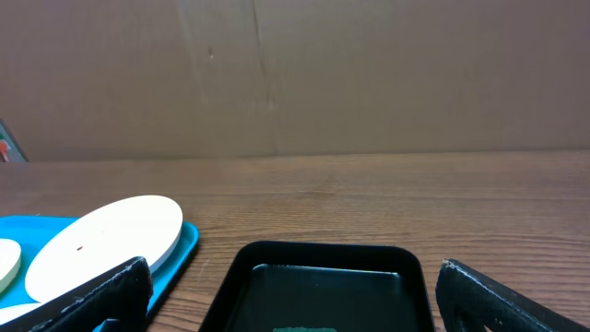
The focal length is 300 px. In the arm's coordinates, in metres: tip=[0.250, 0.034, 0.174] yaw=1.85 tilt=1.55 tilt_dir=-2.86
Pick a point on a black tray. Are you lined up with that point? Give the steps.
Black tray: at (322, 254)
Where the gripper would land if lowered vertically: below the image
Offset right in the image ≈ 0.014 m
Offset up in the image ≈ 0.184 m
Image right, in the arm's axes = (cos(yaw), sin(yaw)) = (cos(1.85), sin(1.85)) = (-0.276, 0.961)
Image up, in the arm's axes = (-sin(yaw), cos(yaw)) = (-0.961, -0.276)
Move = offset right * image right + offset up * image up = 0.014 * (-0.276, 0.961) + 0.184 * (-0.961, -0.276) = (-0.181, -0.037) m
Goal = tip + move = (0.250, 0.034) + (-0.181, -0.037) = (0.069, -0.003) m
Distance to move = sqrt((-0.181)^2 + (-0.037)^2) = 0.185 m
Lined up (within 0.02 m)? 0.185 >= 0.02, so no
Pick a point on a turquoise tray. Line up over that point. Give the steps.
Turquoise tray: at (180, 249)
Where the gripper would land if lowered vertically: below the image
Offset right in the image ≈ -0.168 m
Offset up in the image ≈ 0.230 m
Image right, in the arm's axes = (cos(yaw), sin(yaw)) = (cos(1.85), sin(1.85)) = (-0.276, 0.961)
Image up, in the arm's axes = (-sin(yaw), cos(yaw)) = (-0.961, -0.276)
Move = offset right * image right + offset up * image up = -0.168 * (-0.276, 0.961) + 0.230 * (-0.961, -0.276) = (-0.175, -0.225) m
Goal = tip + move = (0.250, 0.034) + (-0.175, -0.225) = (0.075, -0.191) m
Distance to move = sqrt((-0.175)^2 + (-0.225)^2) = 0.285 m
Lined up before moving (within 0.02 m)? 0.285 >= 0.02, so no
